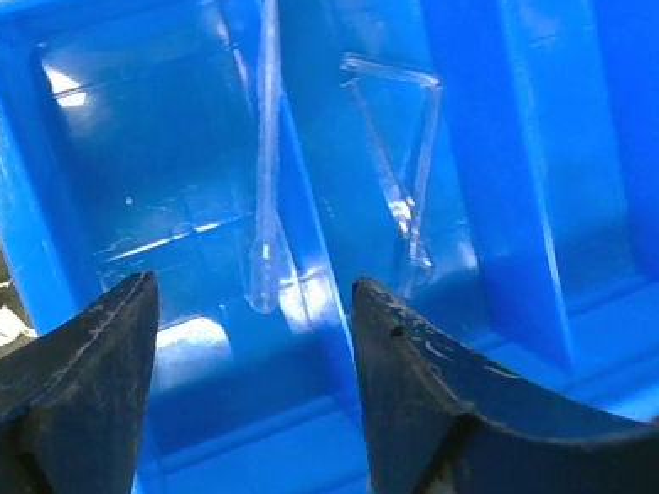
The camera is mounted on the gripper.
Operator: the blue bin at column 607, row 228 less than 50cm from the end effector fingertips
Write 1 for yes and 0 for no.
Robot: 1
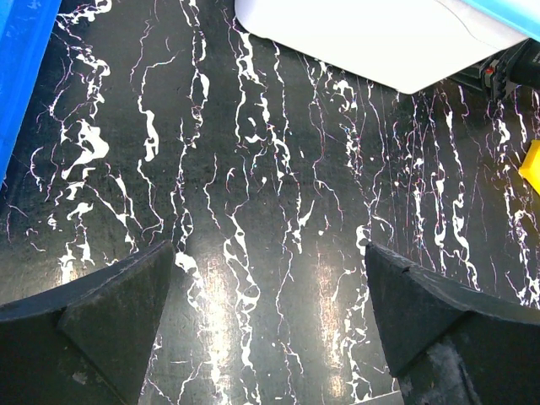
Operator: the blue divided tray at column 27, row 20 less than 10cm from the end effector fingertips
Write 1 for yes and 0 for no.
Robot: 0
